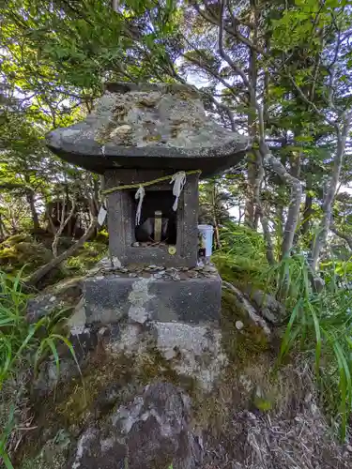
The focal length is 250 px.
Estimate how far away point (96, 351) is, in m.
0.688
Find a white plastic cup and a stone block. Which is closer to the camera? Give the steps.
White plastic cup: at (206, 238), depth ≈ 90.0 cm
Stone block: at (152, 299), depth ≈ 70.3 cm
Depths: 70.3 < 90.0
Answer: stone block
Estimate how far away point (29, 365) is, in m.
0.673
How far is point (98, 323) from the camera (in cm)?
71.3
